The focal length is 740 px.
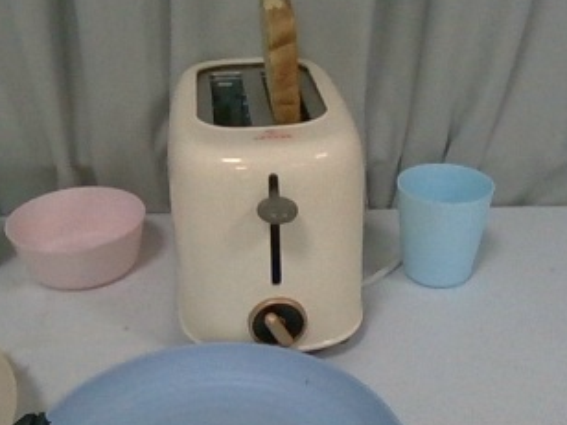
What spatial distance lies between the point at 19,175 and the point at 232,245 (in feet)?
1.014

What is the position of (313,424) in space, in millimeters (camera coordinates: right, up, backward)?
(19, -132, -452)

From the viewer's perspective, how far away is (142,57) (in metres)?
0.626

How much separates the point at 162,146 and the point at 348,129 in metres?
0.247

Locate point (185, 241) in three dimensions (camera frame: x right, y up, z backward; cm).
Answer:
(-6.6, -2.0, -48.7)

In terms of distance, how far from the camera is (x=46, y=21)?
0.606 metres

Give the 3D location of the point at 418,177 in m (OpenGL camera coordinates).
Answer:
(0.114, 0.029, -0.630)

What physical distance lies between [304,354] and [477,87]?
0.305 meters

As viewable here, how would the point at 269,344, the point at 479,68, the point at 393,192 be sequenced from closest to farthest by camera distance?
the point at 269,344 → the point at 479,68 → the point at 393,192

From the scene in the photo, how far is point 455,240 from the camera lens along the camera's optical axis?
57.9cm

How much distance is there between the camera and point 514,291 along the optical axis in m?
0.600

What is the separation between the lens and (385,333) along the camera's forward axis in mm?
550

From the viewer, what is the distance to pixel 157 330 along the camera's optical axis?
1.831 feet

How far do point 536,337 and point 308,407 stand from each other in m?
0.193

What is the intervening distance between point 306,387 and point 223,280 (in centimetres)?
8.8

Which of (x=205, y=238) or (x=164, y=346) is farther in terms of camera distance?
(x=164, y=346)

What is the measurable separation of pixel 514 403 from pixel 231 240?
0.216 metres

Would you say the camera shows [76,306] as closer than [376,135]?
Yes

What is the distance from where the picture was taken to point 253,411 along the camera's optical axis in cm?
46.4

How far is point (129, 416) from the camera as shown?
1.497ft

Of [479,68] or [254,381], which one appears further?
[479,68]

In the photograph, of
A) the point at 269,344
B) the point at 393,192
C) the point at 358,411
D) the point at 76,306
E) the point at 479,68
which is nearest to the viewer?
the point at 358,411

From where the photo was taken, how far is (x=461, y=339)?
1.780 feet
